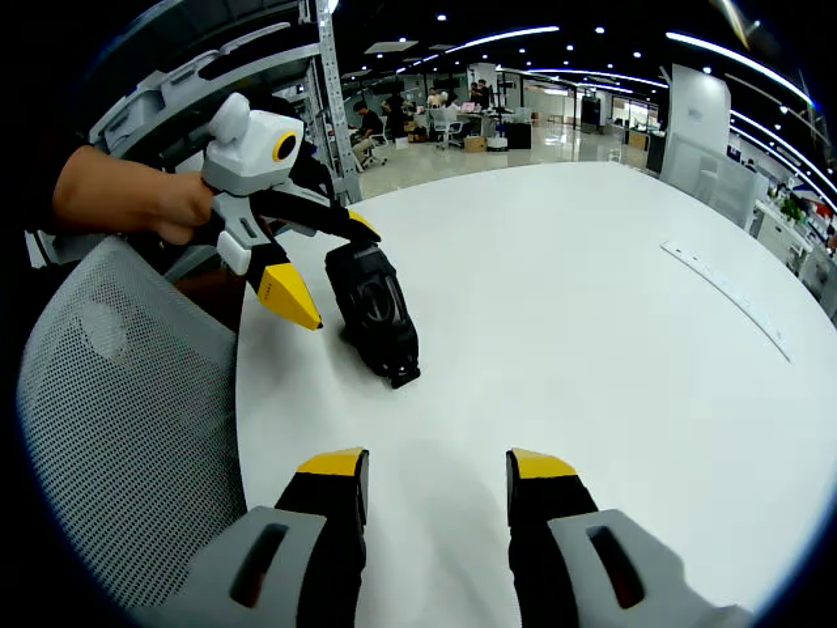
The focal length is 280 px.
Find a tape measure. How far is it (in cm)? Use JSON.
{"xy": [373, 308], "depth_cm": 18.6}
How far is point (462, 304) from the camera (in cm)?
26.4
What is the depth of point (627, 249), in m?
0.315
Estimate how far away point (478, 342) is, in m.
0.229
